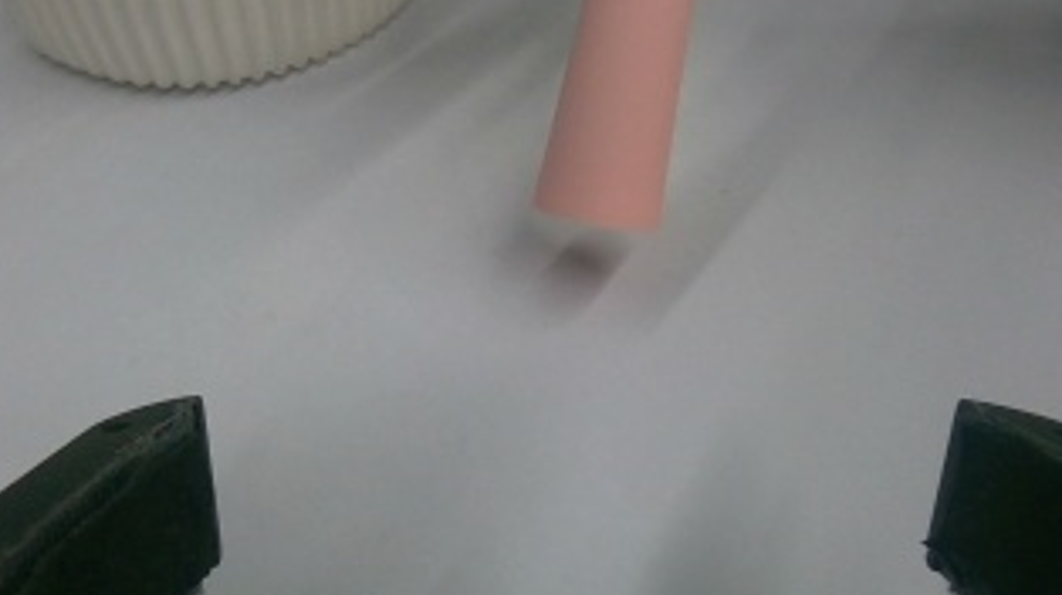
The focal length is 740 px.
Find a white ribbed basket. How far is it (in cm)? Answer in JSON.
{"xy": [147, 28], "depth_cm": 20.7}
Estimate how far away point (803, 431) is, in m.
0.169
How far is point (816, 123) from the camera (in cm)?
24.1
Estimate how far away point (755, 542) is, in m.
0.152
